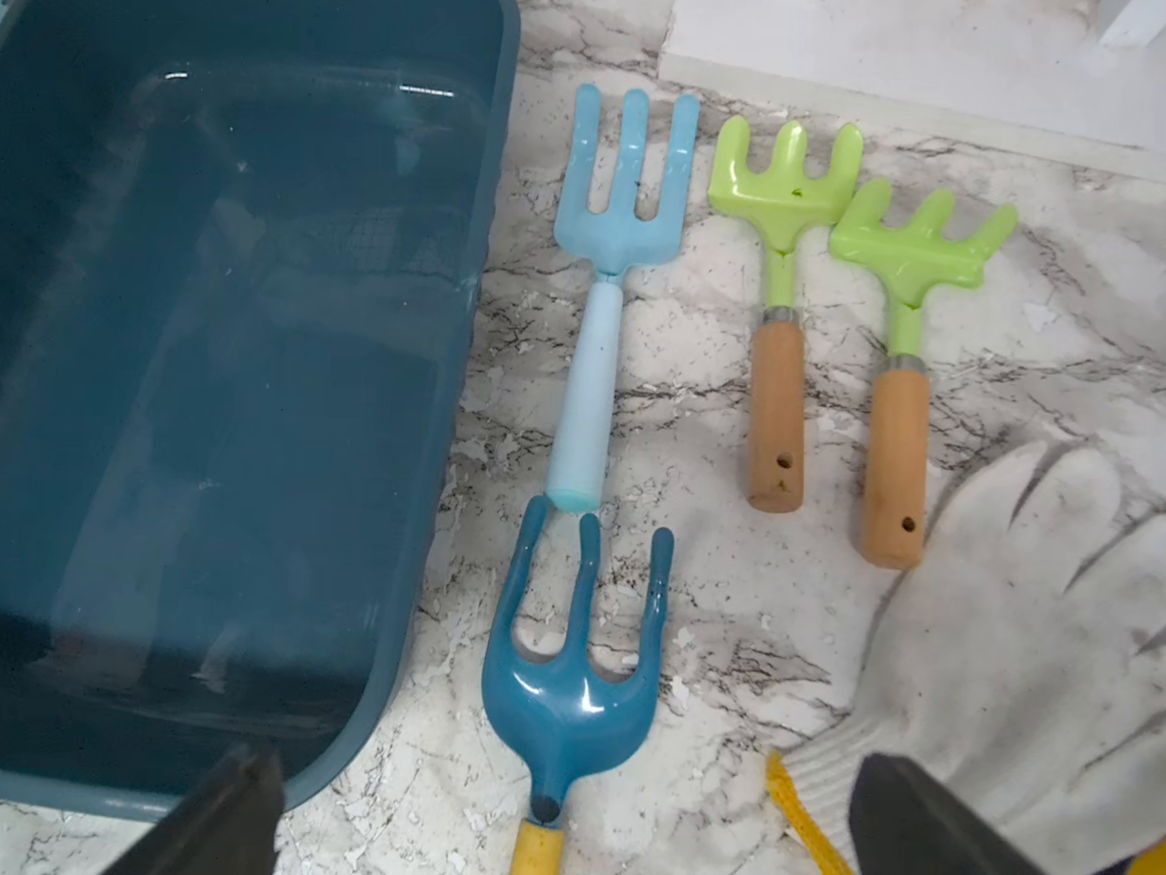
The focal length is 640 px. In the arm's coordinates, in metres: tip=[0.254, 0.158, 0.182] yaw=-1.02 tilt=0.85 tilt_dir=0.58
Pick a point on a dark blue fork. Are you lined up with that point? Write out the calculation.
Dark blue fork: at (559, 710)
Going straight down, the gripper lands at: (563, 749)
Gap right in the image ≈ -0.002 m
Gap up in the image ≈ 0.013 m
Image right, in the arm's axes = (cos(yaw), sin(yaw)) = (cos(-1.02), sin(-1.02)) = (0.523, -0.852)
Image up, in the arm's axes = (-sin(yaw), cos(yaw)) = (0.852, 0.523)
Move = gap right * image right + gap up * image up = -0.002 * (0.523, -0.852) + 0.013 * (0.852, 0.523) = (0.010, 0.009) m
Target = tip + move = (0.254, 0.158) + (0.010, 0.009) = (0.264, 0.167) m
Length of the move = sqrt(0.010^2 + 0.009^2) = 0.013 m
Lined up (within 0.02 m)? 0.013 < 0.02, so yes
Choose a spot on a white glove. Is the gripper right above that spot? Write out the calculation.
White glove: at (1045, 622)
Going straight down, the gripper lands at: (563, 749)
Gap right in the image ≈ 0.192 m
Gap up in the image ≈ 0.044 m
Image right, in the arm's axes = (cos(yaw), sin(yaw)) = (cos(-1.02), sin(-1.02)) = (0.523, -0.852)
Image up, in the arm's axes = (-sin(yaw), cos(yaw)) = (0.852, 0.523)
Move = gap right * image right + gap up * image up = 0.192 * (0.523, -0.852) + 0.044 * (0.852, 0.523) = (0.138, -0.141) m
Target = tip + move = (0.254, 0.158) + (0.138, -0.141) = (0.392, 0.017) m
Length of the move = sqrt(0.138^2 + (-0.141)^2) = 0.197 m
Lined up (within 0.02 m)? 0.197 >= 0.02, so no
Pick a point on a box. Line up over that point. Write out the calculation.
Box: at (75, 365)
Going straight down, the gripper lands at: (563, 749)
Gap right in the image ≈ -0.237 m
Gap up in the image ≈ 0.156 m
Image right, in the arm's axes = (cos(yaw), sin(yaw)) = (cos(-1.02), sin(-1.02)) = (0.523, -0.852)
Image up, in the arm's axes = (-sin(yaw), cos(yaw)) = (0.852, 0.523)
Move = gap right * image right + gap up * image up = -0.237 * (0.523, -0.852) + 0.156 * (0.852, 0.523) = (0.009, 0.284) m
Target = tip + move = (0.254, 0.158) + (0.009, 0.284) = (0.263, 0.442) m
Length of the move = sqrt(0.009^2 + 0.284^2) = 0.284 m
Lined up before moving (within 0.02 m)? 0.284 >= 0.02, so no
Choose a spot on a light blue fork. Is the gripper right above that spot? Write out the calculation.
Light blue fork: at (604, 284)
Going straight down, the gripper lands at: (563, 749)
Gap right in the image ≈ 0.020 m
Gap up in the image ≈ 0.187 m
Image right, in the arm's axes = (cos(yaw), sin(yaw)) = (cos(-1.02), sin(-1.02)) = (0.523, -0.852)
Image up, in the arm's axes = (-sin(yaw), cos(yaw)) = (0.852, 0.523)
Move = gap right * image right + gap up * image up = 0.020 * (0.523, -0.852) + 0.187 * (0.852, 0.523) = (0.170, 0.081) m
Target = tip + move = (0.254, 0.158) + (0.170, 0.081) = (0.424, 0.239) m
Length of the move = sqrt(0.170^2 + 0.081^2) = 0.188 m
Lined up (within 0.02 m)? 0.188 >= 0.02, so no
